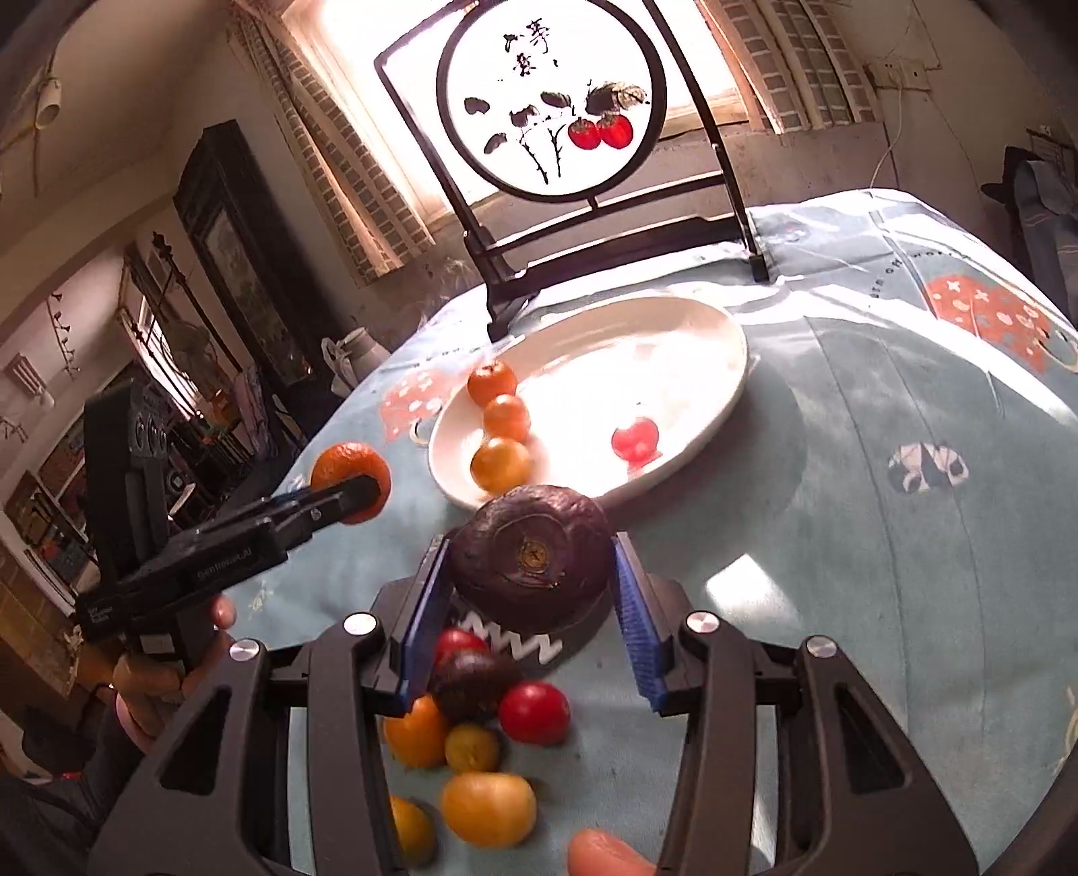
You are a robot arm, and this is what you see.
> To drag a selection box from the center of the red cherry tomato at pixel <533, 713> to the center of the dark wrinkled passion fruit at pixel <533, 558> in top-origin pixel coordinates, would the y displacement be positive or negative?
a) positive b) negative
b)
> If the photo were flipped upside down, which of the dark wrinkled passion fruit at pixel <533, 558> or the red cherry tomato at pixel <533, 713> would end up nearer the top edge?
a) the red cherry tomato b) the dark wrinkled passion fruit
a)
